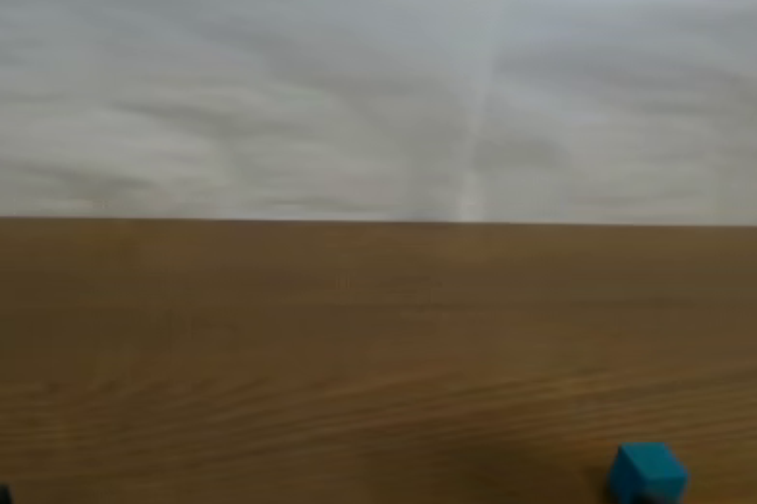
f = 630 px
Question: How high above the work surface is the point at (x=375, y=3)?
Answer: It's 0.207 metres up.

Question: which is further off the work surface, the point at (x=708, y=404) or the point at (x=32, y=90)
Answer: It's the point at (x=32, y=90).

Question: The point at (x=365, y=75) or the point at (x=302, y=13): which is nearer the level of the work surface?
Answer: It's the point at (x=365, y=75).

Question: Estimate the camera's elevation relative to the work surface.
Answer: It's 0.252 metres up.

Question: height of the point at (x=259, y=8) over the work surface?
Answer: Its height is 0.198 metres.

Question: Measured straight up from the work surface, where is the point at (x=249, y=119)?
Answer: Its height is 0.101 metres.

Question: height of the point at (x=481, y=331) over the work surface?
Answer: Its height is 0.000 metres.

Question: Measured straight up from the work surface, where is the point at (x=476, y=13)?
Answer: It's 0.205 metres up.

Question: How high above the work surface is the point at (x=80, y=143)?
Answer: It's 0.073 metres up.

